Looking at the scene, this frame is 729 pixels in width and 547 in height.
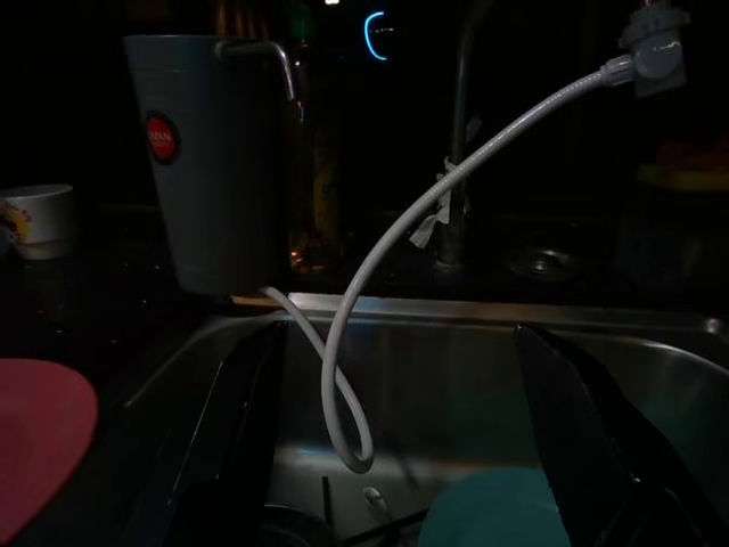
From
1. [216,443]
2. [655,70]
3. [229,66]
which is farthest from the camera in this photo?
[229,66]

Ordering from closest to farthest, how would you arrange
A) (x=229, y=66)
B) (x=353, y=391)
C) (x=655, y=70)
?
(x=655, y=70), (x=229, y=66), (x=353, y=391)

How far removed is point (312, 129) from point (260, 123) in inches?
2.13

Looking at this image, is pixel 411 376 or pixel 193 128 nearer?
pixel 193 128

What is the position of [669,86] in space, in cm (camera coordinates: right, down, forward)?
(21.1, -12.2, 32.1)

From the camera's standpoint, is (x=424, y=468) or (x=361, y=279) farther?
(x=424, y=468)

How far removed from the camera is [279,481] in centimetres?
48.9

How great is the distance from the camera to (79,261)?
1.797ft

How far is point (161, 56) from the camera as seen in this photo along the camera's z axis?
1.247 feet

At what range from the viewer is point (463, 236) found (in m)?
0.468

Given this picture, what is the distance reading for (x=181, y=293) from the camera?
1.555 feet

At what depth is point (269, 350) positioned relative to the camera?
0.093 metres

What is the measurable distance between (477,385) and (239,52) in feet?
1.217

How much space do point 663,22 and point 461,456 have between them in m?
0.421

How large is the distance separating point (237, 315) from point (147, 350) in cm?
10.4

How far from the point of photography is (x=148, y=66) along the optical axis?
38.8 cm

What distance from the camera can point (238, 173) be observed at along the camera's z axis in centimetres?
42.7

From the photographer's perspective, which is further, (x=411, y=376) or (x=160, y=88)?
(x=411, y=376)

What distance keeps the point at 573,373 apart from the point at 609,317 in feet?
1.350

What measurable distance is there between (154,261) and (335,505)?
34.4 centimetres

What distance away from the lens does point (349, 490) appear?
18.92 inches

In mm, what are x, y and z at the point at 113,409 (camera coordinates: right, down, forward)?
(-188, 110, 345)

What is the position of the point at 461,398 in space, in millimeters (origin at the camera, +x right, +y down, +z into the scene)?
(99, 138, 472)
